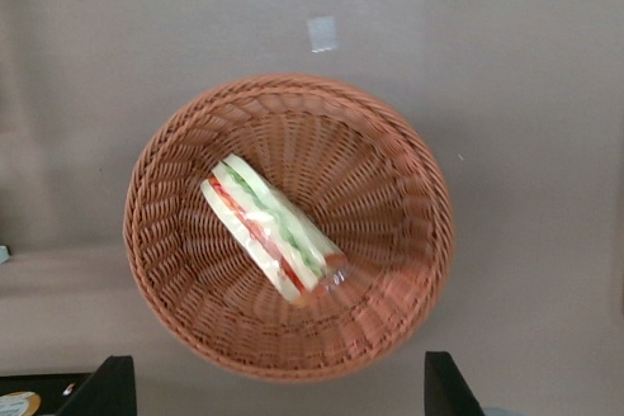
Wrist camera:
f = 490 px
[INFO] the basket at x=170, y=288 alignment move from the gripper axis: left 125 millimeters, then down 104 millimeters
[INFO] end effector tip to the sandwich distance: 242 millimeters
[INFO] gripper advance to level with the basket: 303 millimeters
